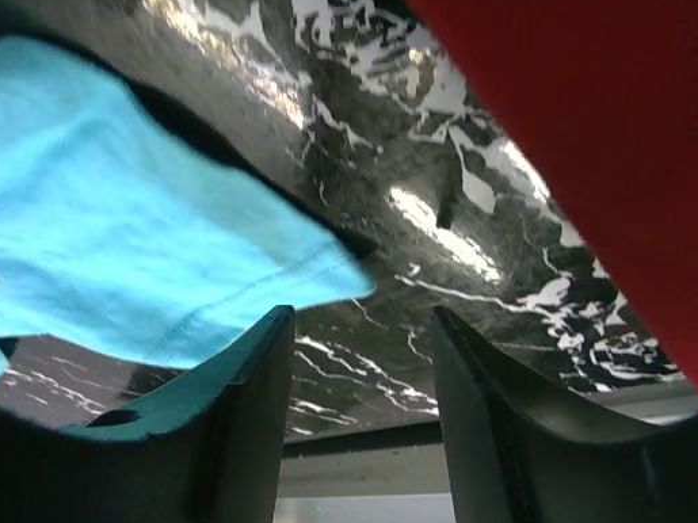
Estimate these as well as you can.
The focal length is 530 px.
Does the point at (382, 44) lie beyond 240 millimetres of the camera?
no
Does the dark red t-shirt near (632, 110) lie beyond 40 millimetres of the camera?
yes
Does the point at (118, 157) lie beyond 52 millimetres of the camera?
yes
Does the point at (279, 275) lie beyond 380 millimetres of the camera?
no
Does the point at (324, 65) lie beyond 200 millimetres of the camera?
no
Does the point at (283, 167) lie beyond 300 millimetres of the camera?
no
